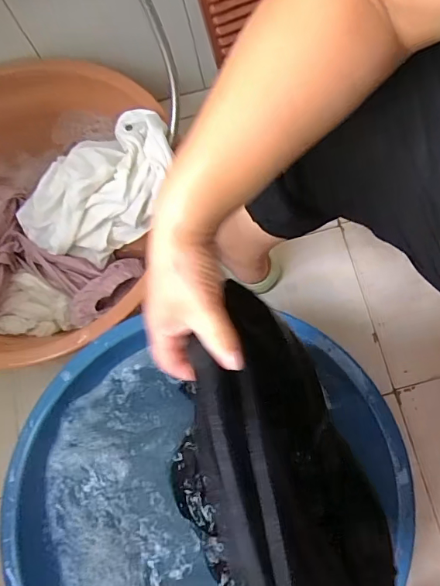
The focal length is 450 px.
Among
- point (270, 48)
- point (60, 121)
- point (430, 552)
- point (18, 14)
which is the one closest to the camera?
point (270, 48)

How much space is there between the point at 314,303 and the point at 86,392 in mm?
377

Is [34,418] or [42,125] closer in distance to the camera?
[34,418]

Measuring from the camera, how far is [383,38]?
0.874 feet

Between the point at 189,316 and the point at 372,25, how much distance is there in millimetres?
215

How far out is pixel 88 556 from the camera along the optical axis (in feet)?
1.922

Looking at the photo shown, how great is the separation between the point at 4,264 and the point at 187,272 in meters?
0.504

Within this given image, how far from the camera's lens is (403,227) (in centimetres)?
40.7

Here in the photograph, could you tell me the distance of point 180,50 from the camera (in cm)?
86.5

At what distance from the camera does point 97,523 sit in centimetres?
59.7

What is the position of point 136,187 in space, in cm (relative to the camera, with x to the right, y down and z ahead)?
(-11.2, -14.8, 68.8)

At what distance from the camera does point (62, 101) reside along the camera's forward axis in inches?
32.31

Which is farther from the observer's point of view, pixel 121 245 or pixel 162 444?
pixel 121 245

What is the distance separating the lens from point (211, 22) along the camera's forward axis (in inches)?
26.19

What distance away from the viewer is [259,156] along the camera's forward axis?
0.308 m

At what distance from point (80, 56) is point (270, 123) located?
655mm

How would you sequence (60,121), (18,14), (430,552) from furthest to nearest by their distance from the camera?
1. (60,121)
2. (18,14)
3. (430,552)

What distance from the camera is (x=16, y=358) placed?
0.658 metres

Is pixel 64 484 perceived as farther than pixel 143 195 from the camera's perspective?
No

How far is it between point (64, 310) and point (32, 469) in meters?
0.235

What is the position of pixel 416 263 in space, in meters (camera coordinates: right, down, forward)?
(0.191, -0.027, 0.416)

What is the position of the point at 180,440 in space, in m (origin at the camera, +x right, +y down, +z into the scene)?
(-0.048, 0.202, 0.613)

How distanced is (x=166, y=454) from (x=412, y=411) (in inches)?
14.75
